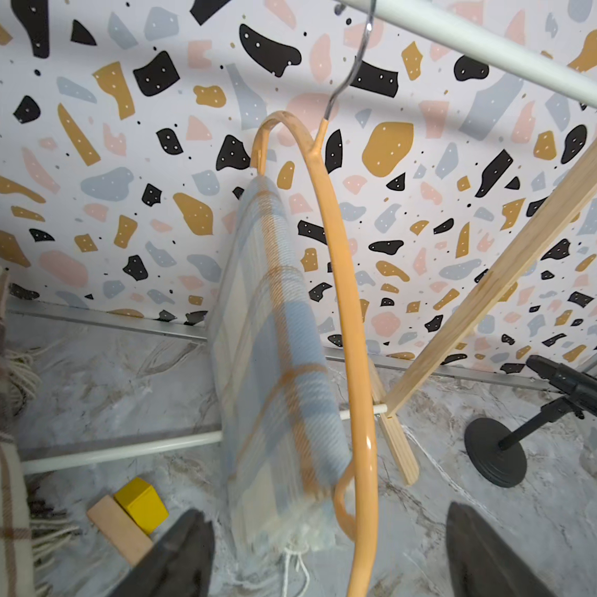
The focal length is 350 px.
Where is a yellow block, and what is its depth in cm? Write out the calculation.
Location: (139, 501)
Endpoints: (126, 485), (160, 523)
Apparent size = √((160 - 126)² + (523 - 485)²) = 51 px
Physical size ≈ 5.5 cm
Depth = focal length × physical size / apparent size = 350 × 5.5 / 51 = 37.7 cm
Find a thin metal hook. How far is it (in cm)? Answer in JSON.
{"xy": [355, 67], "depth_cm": 31.3}
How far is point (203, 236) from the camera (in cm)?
47.0
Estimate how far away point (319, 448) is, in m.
0.207
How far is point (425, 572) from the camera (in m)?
0.430
